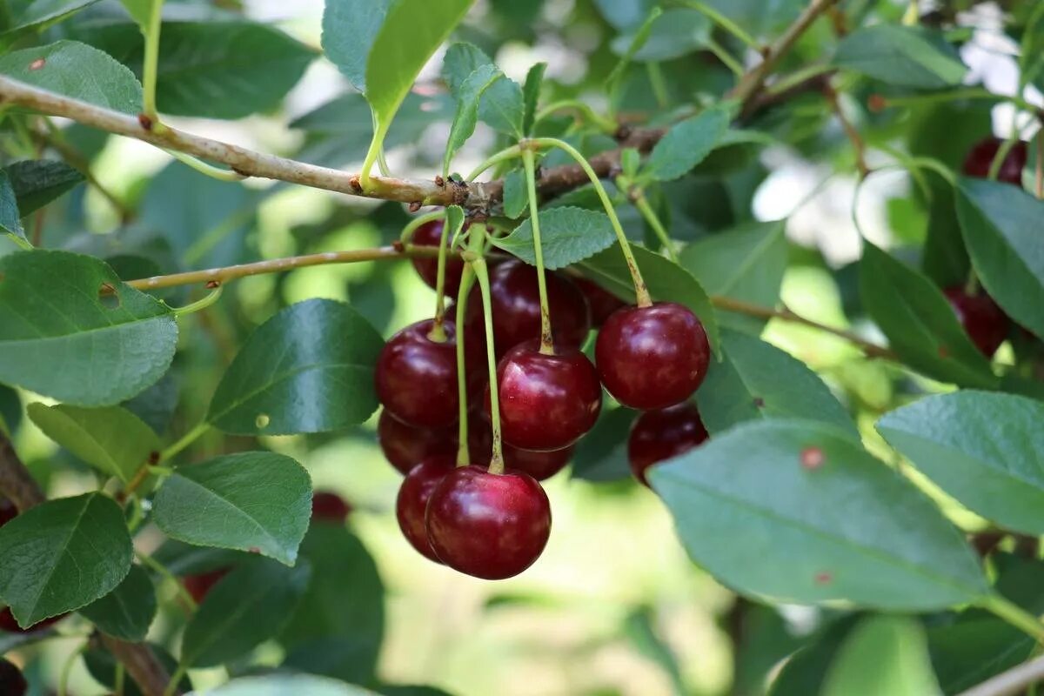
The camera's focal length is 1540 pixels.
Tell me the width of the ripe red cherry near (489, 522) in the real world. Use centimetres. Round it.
It's about 2 centimetres across.
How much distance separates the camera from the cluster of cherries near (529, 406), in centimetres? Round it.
26 centimetres or so.
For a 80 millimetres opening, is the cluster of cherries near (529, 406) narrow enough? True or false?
True.
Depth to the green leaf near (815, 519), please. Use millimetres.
It's 223 millimetres away.
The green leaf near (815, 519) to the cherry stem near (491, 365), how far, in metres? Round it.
0.07 metres or so.
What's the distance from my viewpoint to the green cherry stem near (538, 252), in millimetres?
About 265 millimetres.
